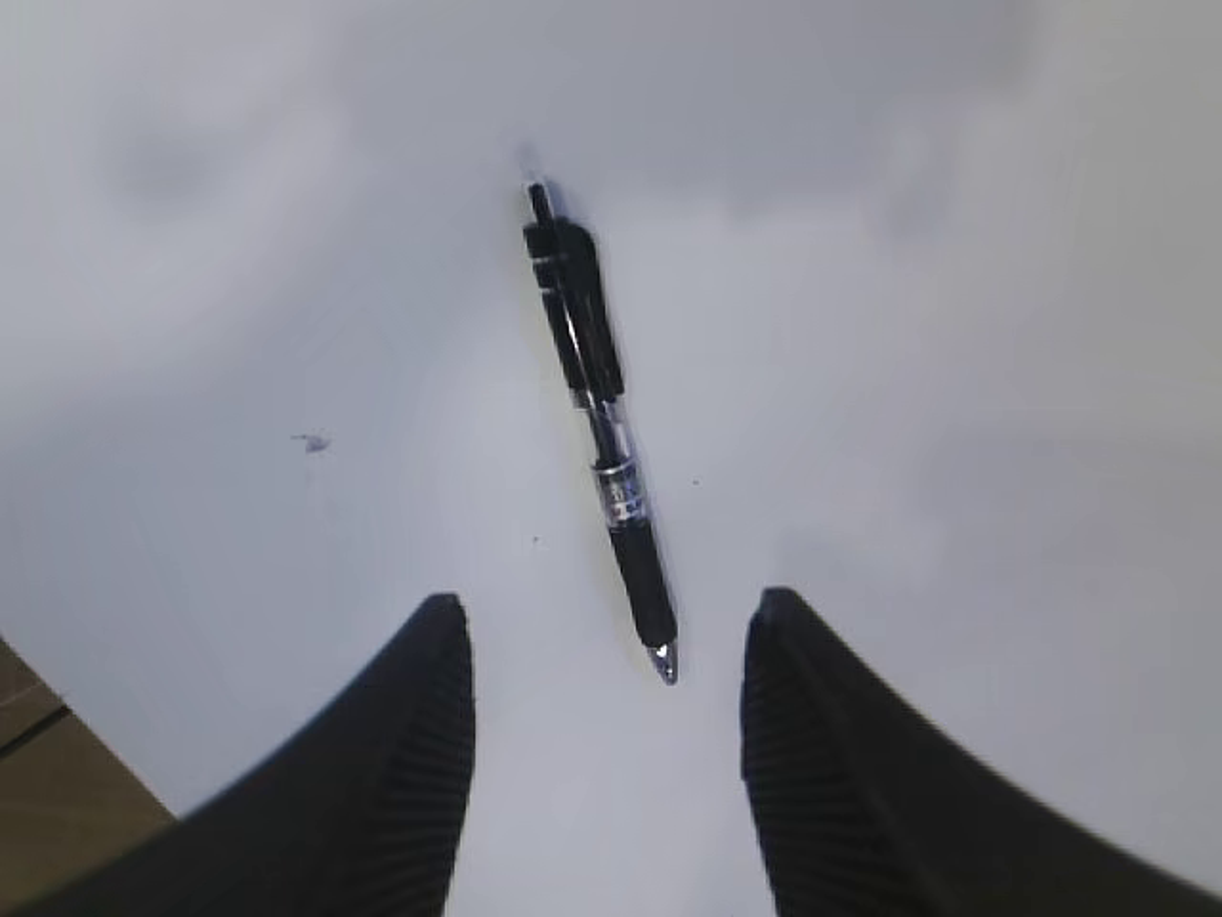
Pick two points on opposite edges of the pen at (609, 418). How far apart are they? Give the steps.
Physical span ≈ 13.6 cm
Edges: (543, 186), (676, 653)
Span in pixels = √((676 − 543)² + (653 − 186)²) = 486 px
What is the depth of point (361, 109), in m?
0.218
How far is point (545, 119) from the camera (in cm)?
22.4
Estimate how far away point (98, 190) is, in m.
0.215
